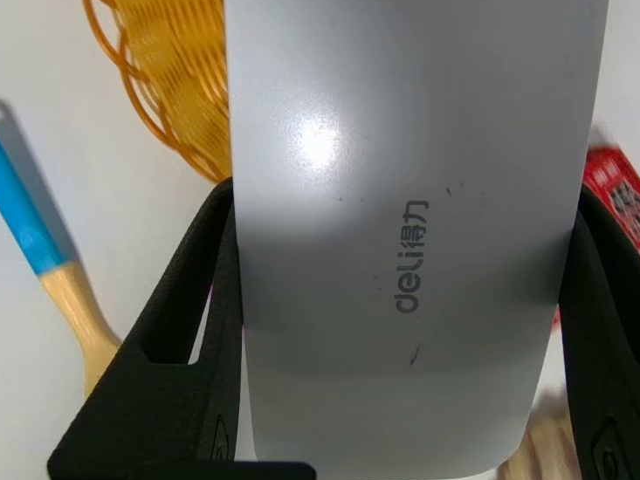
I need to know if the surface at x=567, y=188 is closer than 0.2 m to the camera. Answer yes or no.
Yes.
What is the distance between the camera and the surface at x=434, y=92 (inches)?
About 3.8 in.
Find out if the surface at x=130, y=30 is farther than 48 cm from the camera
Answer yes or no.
No.
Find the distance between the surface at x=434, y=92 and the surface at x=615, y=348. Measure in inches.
About 2.0 in.
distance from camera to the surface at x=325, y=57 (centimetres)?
About 9.5 cm.
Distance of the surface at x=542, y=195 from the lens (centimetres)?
About 10.4 cm.
